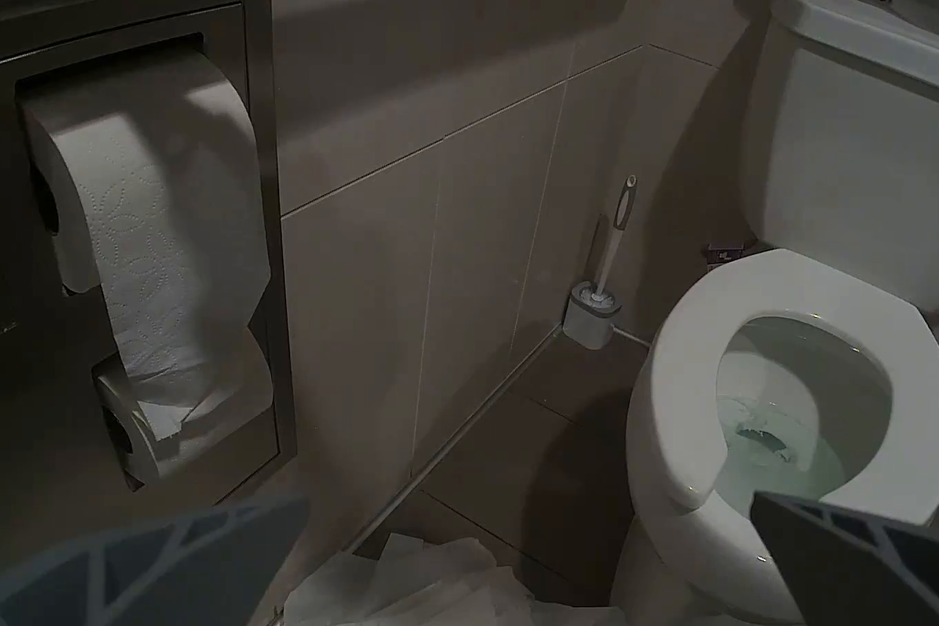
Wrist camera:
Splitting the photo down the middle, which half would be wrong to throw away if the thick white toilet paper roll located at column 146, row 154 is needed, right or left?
left
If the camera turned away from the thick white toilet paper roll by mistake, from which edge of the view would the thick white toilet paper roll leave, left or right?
left
